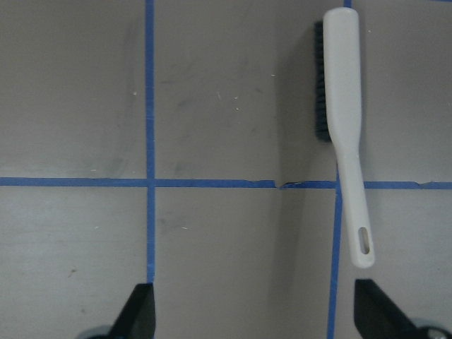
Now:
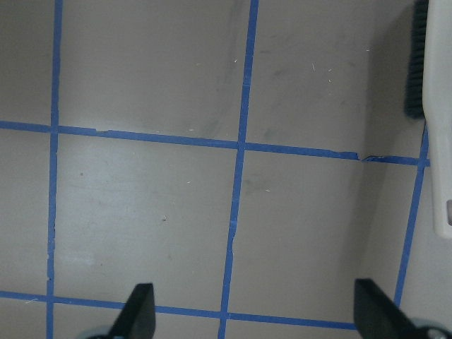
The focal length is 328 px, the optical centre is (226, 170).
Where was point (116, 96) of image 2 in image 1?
[4, 140]
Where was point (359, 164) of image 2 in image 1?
[276, 192]
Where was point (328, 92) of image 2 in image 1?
[237, 121]
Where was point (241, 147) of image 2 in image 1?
[151, 184]
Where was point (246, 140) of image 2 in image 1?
[156, 177]
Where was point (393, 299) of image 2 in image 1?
[327, 326]
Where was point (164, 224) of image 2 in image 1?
[74, 275]
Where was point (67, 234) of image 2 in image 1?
out of view
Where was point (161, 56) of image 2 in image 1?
[52, 93]
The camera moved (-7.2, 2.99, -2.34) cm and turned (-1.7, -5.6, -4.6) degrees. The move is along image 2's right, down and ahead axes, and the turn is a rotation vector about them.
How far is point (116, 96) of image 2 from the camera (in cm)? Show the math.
Same point in image 1: (4, 140)
Lens distortion: small
Without the rotation = (4, 140) rotated by (1.7, 5.6, 4.6) degrees = (50, 117)
Parallax in x = 50 - 116 = -66 px
Pixels from centre = 50 - 226 = -176 px
Depth = (focal length · move right - pixels from centre · move ahead) / parallax = (328 · (-7.2) - (-176) · (-2.34)) / (-66) = (-2361.6 - 411.84) / (-66) = -2773.44 / (-66) = 42.0 cm
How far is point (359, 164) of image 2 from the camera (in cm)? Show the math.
Same point in image 1: (276, 192)
Lens distortion: small
Without the rotation = (276, 192) rotated by (1.7, 5.6, 4.6) degrees = (308, 188)
Parallax in x = 308 - 359 = -51 px
Pixels from centre = 308 - 226 = 82 px
Depth = (focal length · move right - pixels from centre · move ahead) / parallax = (328 · (-7.2) - 82 · (-2.34)) / (-51) = (-2361.6 - (-191.88)) / (-51) = -2169.72 / (-51) = 42.5 cm
